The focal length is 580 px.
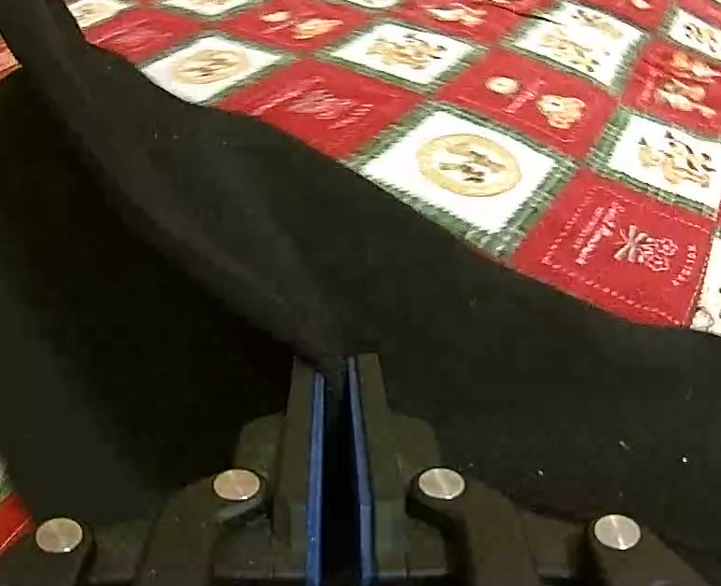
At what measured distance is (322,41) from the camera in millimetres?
378

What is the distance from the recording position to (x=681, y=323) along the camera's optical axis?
0.725ft

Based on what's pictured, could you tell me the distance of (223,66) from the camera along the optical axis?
352mm

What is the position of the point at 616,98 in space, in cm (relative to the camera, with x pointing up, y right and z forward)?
(12.6, 17.5, 34.3)

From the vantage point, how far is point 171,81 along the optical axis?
341mm

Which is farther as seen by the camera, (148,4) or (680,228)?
(148,4)

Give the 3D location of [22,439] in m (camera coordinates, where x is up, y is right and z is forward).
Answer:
(-0.063, -0.132, 0.195)

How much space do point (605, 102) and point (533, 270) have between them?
17.5 centimetres

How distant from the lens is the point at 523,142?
299mm

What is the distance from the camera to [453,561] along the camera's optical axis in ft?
0.227

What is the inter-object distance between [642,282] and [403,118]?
15.7 cm

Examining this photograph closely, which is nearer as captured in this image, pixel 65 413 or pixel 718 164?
pixel 65 413

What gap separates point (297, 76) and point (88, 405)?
0.237 metres

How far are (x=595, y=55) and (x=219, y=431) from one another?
375 millimetres

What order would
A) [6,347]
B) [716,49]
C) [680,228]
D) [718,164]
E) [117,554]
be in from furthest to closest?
[716,49] → [718,164] → [680,228] → [6,347] → [117,554]

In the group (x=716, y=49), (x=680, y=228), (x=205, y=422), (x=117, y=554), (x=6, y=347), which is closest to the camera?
(x=117, y=554)

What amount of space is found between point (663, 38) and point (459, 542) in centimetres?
50.0

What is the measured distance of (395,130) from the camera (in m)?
0.300

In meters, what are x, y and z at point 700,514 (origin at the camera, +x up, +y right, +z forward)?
(-0.070, 0.103, 0.143)

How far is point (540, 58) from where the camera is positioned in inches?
14.47

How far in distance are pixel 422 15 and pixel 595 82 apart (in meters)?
0.149

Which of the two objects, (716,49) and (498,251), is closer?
(498,251)

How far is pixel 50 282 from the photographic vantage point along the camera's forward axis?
230mm
